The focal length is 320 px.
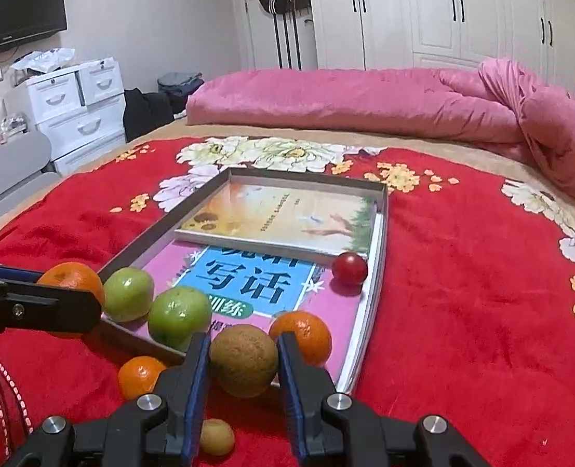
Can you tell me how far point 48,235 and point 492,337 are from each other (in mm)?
528

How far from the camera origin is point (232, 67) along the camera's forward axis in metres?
3.055

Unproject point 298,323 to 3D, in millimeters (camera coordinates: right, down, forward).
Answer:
(7, 53, 185)

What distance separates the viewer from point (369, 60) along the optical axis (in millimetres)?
2292

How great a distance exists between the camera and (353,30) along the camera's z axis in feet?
7.173

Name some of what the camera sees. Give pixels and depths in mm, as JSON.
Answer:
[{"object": "brown kiwi", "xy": [244, 360], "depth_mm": 100}]

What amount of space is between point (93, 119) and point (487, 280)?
165.9 cm

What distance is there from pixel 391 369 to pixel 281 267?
5.47 inches

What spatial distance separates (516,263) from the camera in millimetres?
267

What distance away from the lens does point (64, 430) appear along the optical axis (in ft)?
0.169

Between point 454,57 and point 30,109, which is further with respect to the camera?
point 454,57

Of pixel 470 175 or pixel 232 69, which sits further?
pixel 232 69

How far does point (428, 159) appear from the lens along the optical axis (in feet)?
1.606

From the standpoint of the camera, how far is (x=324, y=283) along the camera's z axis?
0.274m

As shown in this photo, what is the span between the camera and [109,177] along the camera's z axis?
20.48 inches

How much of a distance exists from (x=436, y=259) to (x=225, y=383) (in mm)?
254

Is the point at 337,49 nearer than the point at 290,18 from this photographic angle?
Yes

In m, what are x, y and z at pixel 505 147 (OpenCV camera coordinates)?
(0.534, -0.216, 0.625)
